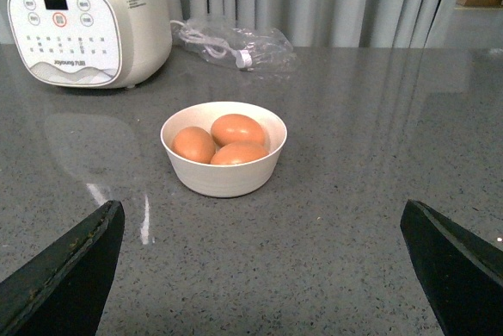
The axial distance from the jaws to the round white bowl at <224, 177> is 16cm.
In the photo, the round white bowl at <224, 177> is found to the left of the gripper.
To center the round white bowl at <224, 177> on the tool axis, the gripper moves 1cm left and 11cm down.
